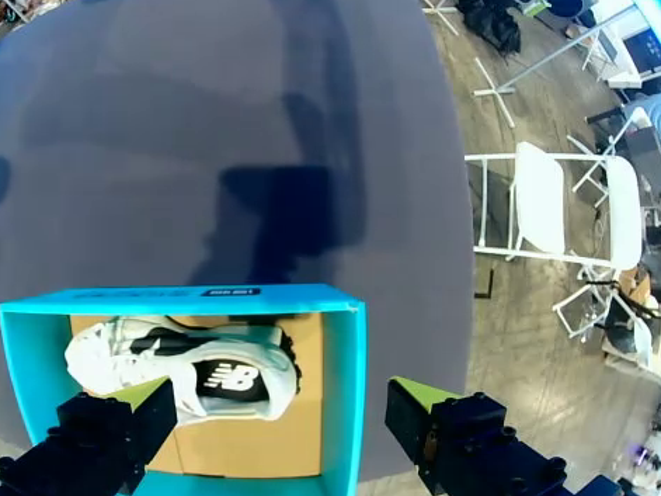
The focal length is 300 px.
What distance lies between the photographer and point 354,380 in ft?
0.77

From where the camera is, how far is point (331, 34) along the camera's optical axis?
386mm

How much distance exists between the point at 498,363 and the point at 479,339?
0.824 ft

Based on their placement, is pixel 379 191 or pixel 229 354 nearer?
pixel 229 354

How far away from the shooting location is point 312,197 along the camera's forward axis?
1.211 feet

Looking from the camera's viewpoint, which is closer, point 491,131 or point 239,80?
point 239,80

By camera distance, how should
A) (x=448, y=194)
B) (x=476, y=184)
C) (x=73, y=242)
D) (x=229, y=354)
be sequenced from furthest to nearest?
1. (x=476, y=184)
2. (x=448, y=194)
3. (x=73, y=242)
4. (x=229, y=354)

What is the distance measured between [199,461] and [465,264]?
0.49m

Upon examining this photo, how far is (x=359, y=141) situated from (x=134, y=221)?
0.32 m

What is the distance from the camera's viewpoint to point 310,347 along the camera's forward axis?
35.7 centimetres

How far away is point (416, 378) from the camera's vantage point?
39.5cm

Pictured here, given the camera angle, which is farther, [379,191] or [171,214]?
[379,191]

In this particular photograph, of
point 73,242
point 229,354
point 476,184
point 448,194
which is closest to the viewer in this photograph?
point 229,354

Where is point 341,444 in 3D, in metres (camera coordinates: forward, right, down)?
(0.265, 0.019, 0.205)

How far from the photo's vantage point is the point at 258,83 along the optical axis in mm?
359

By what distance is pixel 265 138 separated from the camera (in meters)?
0.36

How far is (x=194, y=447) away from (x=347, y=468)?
23.2cm

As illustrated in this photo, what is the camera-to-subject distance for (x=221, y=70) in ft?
1.14

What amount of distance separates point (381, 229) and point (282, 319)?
17.1cm

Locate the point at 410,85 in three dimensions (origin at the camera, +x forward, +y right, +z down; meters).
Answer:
(0.411, 0.135, -0.257)

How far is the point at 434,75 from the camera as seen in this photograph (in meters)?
0.42

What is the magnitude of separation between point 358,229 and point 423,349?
0.20 meters

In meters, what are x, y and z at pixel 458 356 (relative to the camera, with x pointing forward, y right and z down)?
(0.413, 0.205, 0.162)
